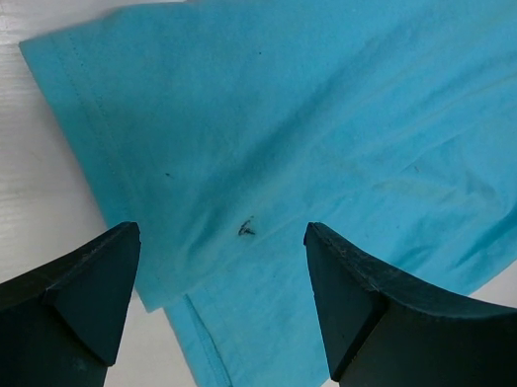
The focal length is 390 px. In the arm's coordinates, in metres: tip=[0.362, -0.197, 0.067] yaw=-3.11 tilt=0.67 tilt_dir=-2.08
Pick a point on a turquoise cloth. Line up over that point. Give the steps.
Turquoise cloth: at (360, 92)
Where the gripper would land: (189, 191)
Offset right in the picture ≈ 0.094 m
Offset up in the picture ≈ 0.045 m
Picture right, in the arm's axes = (cos(yaw), sin(yaw)) = (cos(-3.11), sin(-3.11)) = (-1.000, -0.032)
Picture up, in the arm's axes = (-sin(yaw), cos(yaw)) = (0.032, -1.000)
Move = offset right × picture right + offset up × picture up = 0.094 × (-1.000, -0.032) + 0.045 × (0.032, -1.000) = (-0.093, -0.048) m
New position = tip + move = (0.362, -0.197) + (-0.093, -0.048) = (0.269, -0.245) m
Length of the move = √((-0.093)² + (-0.048)²) = 0.105 m
Lined up before moving (within 0.02 m)? 0.105 ≥ 0.02, so no
